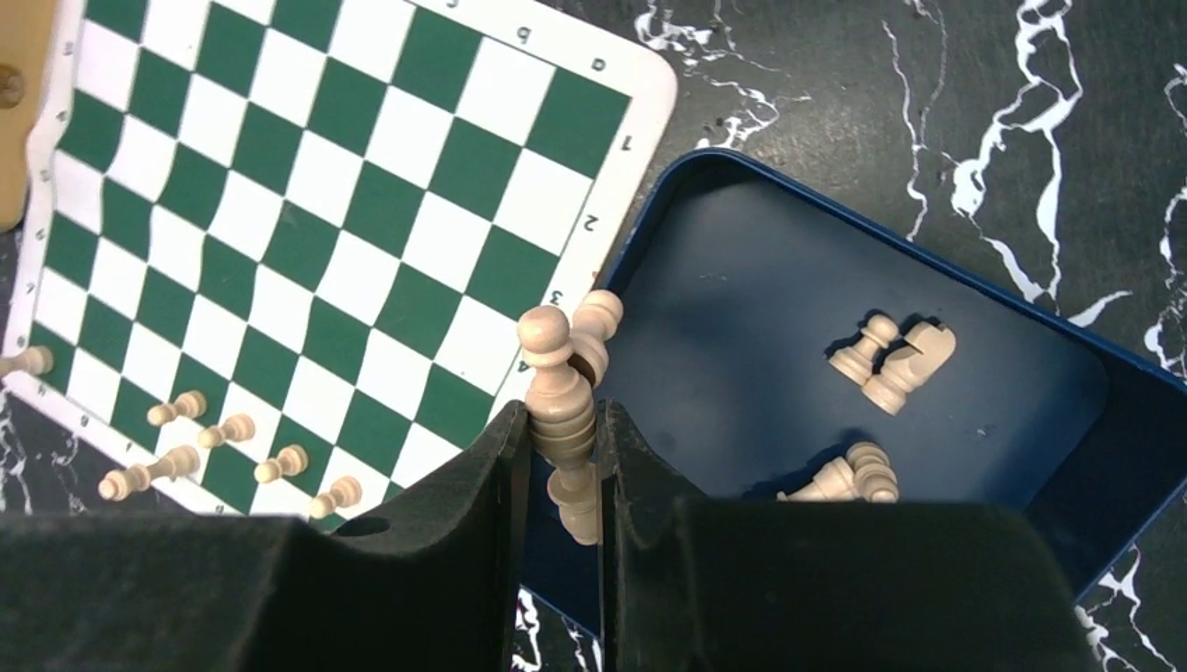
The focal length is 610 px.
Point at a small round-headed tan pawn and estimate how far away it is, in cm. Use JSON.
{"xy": [851, 360], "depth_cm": 23.5}
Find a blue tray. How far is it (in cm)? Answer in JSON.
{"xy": [1040, 430], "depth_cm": 23.2}
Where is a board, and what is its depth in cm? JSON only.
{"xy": [335, 174], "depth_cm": 29.8}
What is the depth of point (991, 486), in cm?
24.0
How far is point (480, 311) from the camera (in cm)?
28.9
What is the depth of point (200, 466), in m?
0.356
